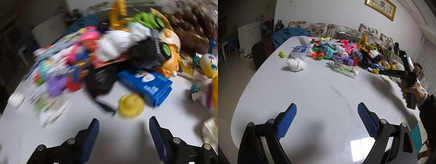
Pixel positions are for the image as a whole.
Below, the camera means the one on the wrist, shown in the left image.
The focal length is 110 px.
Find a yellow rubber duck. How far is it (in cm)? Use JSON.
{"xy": [131, 105], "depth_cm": 14.4}
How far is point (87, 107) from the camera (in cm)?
17.5
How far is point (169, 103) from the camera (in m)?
0.153
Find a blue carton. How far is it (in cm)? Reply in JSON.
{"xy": [147, 82], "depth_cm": 15.3}
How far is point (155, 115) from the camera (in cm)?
14.6
